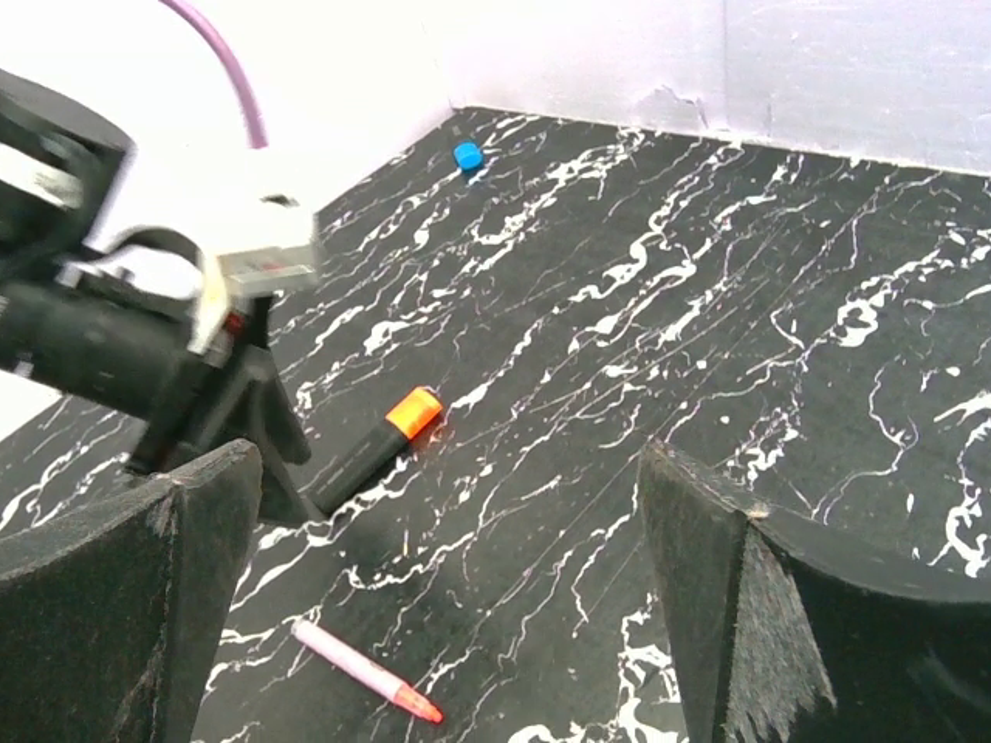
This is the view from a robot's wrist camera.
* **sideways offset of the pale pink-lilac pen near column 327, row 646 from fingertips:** Left: 0.074 meters.
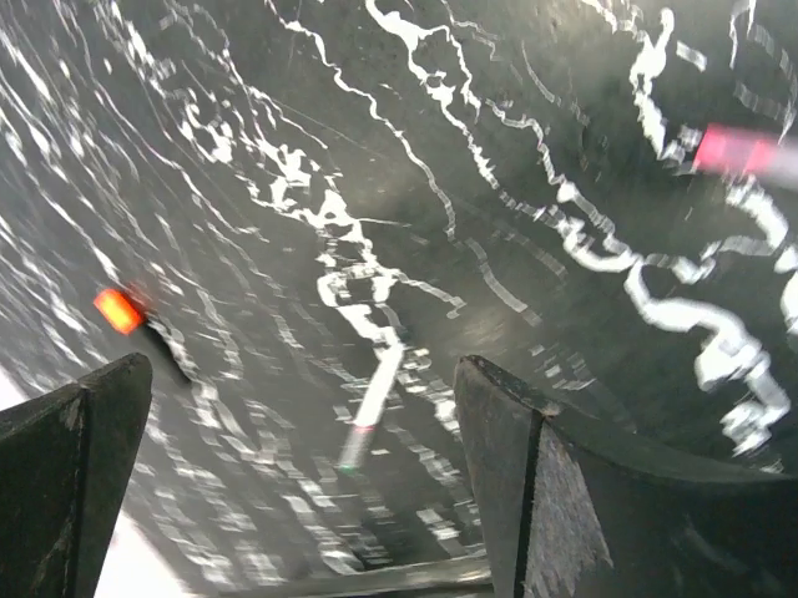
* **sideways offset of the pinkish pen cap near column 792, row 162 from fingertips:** Right: 0.167 meters.
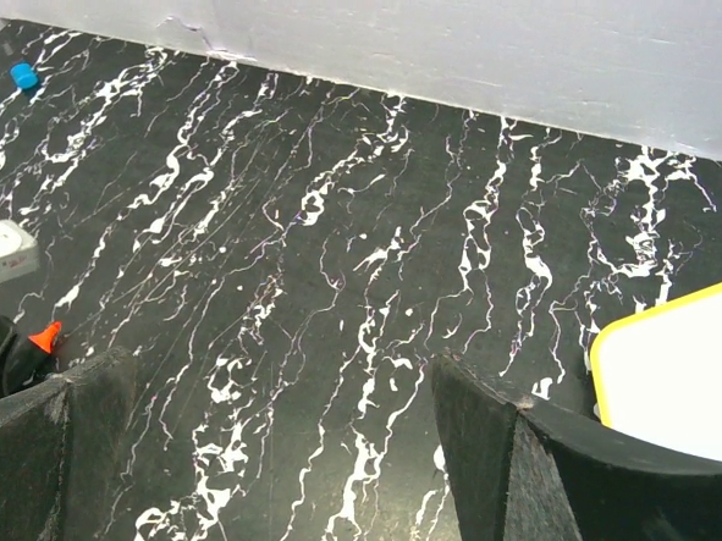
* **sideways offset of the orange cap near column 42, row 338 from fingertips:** Left: 0.226 meters.
